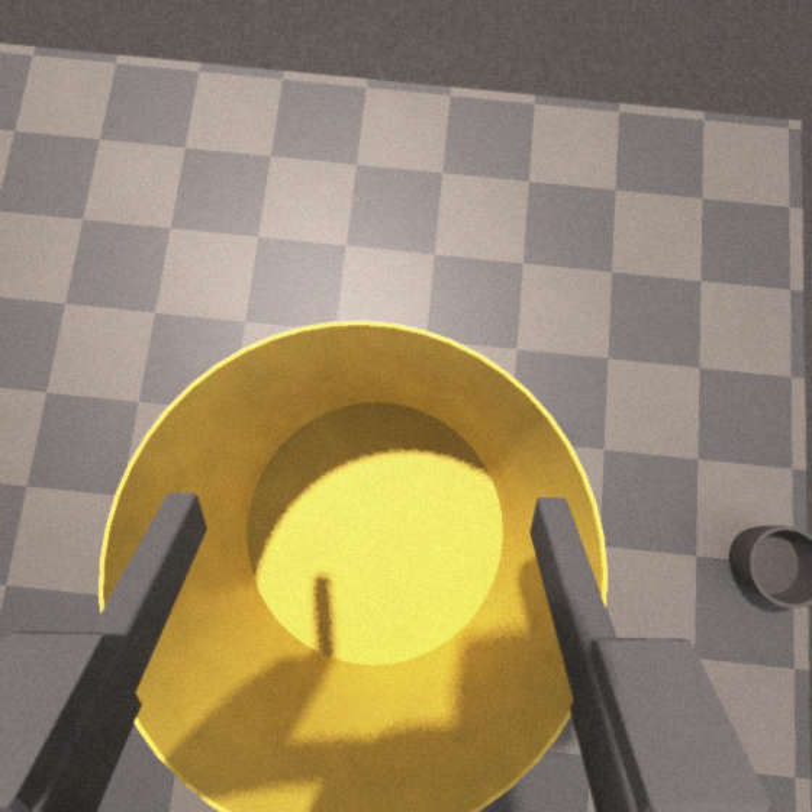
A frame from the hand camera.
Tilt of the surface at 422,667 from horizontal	86 degrees
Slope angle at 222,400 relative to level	86 degrees
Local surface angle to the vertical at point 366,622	90 degrees
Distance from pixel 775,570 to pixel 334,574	23.8 cm
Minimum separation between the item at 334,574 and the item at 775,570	12.1 cm
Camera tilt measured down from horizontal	82 degrees
